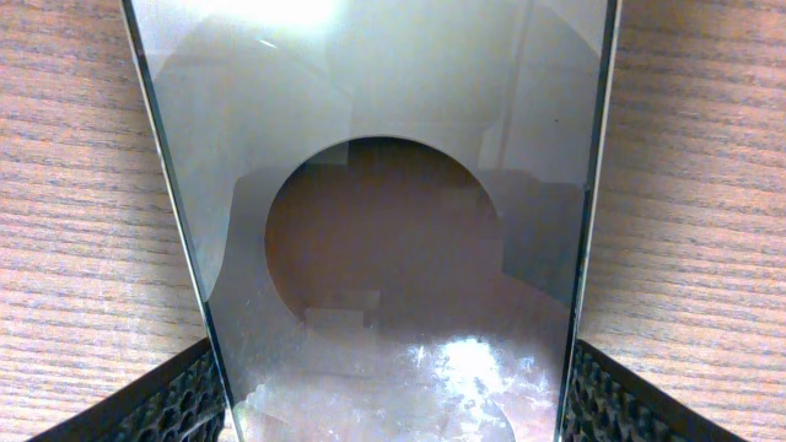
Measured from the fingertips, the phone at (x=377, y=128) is 5.6 centimeters away.
